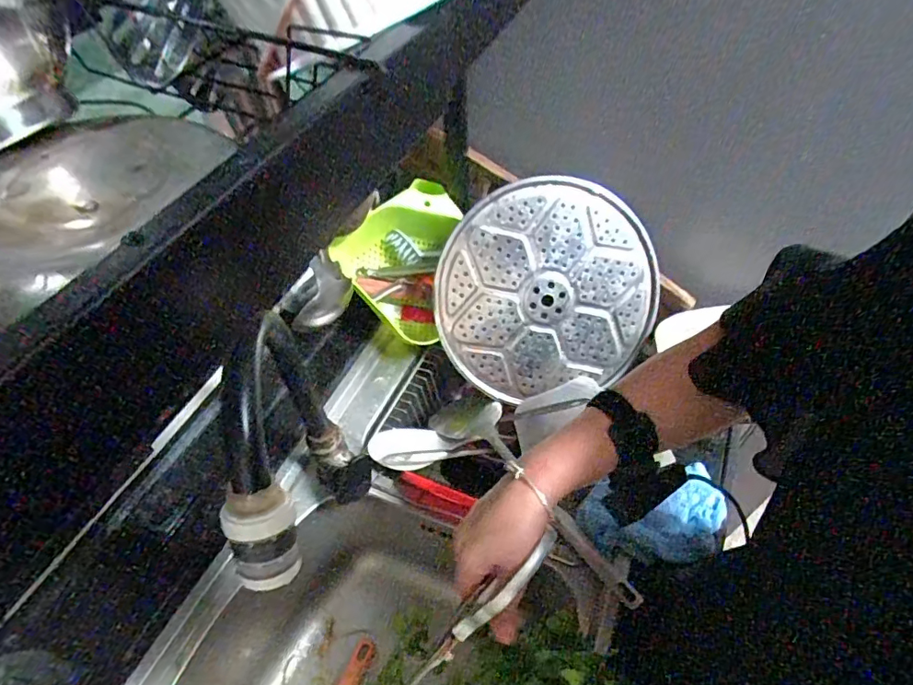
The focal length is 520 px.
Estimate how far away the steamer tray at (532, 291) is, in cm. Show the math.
Endpoints: (518, 181), (516, 406)
Actual span ≈ 30.1 cm
Span in the image = √((518 - 516)² + (406 - 181)²) = 225 px
Depth = focal length × actual span / span in the image = 520 × 30.1 / 225 = 69.6 cm
